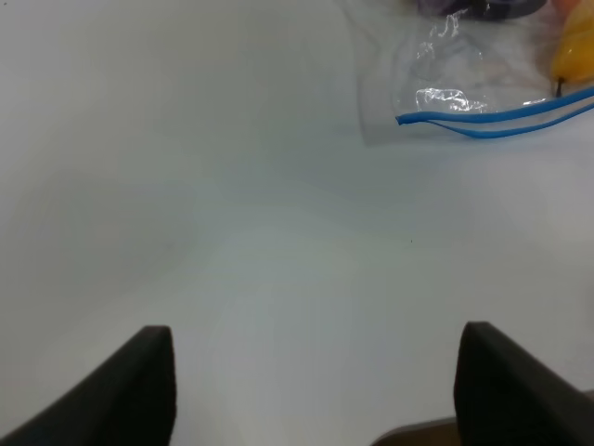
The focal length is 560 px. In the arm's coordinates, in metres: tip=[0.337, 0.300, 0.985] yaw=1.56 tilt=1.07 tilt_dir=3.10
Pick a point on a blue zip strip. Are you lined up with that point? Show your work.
Blue zip strip: at (419, 116)
Going straight down, the gripper lands: below the image
Error right in the image ≈ 0.111 m
Error up in the image ≈ 0.319 m
Image right, in the arm's axes = (cos(yaw), sin(yaw)) = (cos(1.56), sin(1.56)) = (0.011, 1.000)
Image up, in the arm's axes = (-sin(yaw), cos(yaw)) = (-1.000, 0.011)
Move = error right * image right + error up * image up = 0.111 * (0.011, 1.000) + 0.319 * (-1.000, 0.011) = (-0.318, 0.115) m
New position = tip + move = (0.337, 0.300) + (-0.318, 0.115) = (0.019, 0.415) m
Distance to move = sqrt((-0.318)^2 + 0.115^2) = 0.338 m
Lined up (within 0.02 m)? 0.338 >= 0.02, so no
